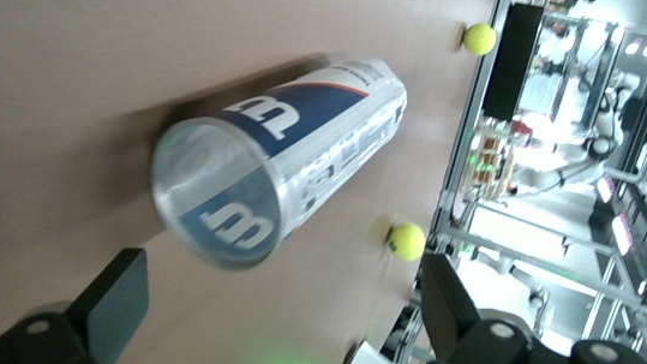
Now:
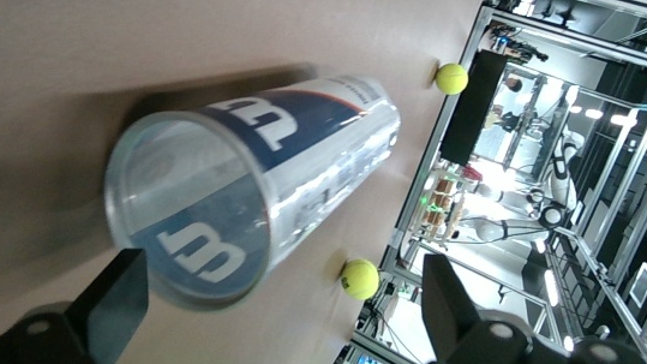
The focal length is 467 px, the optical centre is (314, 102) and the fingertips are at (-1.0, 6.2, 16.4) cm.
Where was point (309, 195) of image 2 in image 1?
[313, 172]
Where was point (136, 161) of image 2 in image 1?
[176, 158]
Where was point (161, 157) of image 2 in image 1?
[198, 152]
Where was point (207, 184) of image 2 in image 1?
[239, 169]
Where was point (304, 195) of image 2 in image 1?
[308, 172]
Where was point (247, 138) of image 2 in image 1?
[255, 133]
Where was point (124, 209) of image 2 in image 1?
[171, 197]
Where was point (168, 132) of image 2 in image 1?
[198, 133]
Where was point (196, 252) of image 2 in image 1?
[233, 226]
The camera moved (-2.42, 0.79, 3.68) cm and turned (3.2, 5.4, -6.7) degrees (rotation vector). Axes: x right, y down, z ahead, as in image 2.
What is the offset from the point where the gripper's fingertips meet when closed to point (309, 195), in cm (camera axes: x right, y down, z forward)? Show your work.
In image 1: (313, 172)
Lens distortion: small
With the camera's turn undone = (313, 172) rotated by (-3.2, -5.4, 6.7) degrees = (259, 196)
Disparity in x = 259 − 309 = -50 px
Pixels from centre = 259 − 314 = -55 px
Depth = (focal length × move right − pixels from centre × move ahead) / disparity = (467 × (-2.42) − (-55) × 3.68) / (-50) = (-1130.14 − (-202.4)) / (-50) = -927.74 / (-50) = 18.6 cm
Right of the camera = (x − centre x) × depth / focal length = (309 − 314) × 18.6 / 467 = -0.2 cm
Down from the camera = (y − centre y) × depth / focal length = (195 − 102) × 18.6 / 467 = 3.7 cm
From the fingertips = (right, down, depth) − fingertips = (-0.2, 3.7, 18.6) − (-1.0, 6.2, 16.4) = (0.8, -2.5, 2.2) cm
If I closed now, would that point be between the fingertips? no
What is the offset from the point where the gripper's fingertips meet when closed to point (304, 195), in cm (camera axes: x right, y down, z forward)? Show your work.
In image 1: (308, 172)
Lens distortion: small
With the camera's turn undone = (308, 172) rotated by (-3.2, -5.4, 6.7) degrees = (254, 196)
Disparity in x = 254 − 304 = -50 px
Pixels from centre = 254 − 314 = -60 px
Depth = (focal length × move right − pixels from centre × move ahead) / disparity = (467 × (-2.42) − (-60) × 3.68) / (-50) = (-1130.14 − (-220.8)) / (-50) = -909.34 / (-50) = 18.2 cm
Right of the camera = (x − centre x) × depth / focal length = (304 − 314) × 18.2 / 467 = -0.4 cm
Down from the camera = (y − centre y) × depth / focal length = (195 − 102) × 18.2 / 467 = 3.6 cm
From the fingertips = (right, down, depth) − fingertips = (-0.4, 3.6, 18.2) − (-1.0, 6.2, 16.4) = (0.6, -2.6, 1.8) cm
If I closed now, would that point be between the fingertips? no
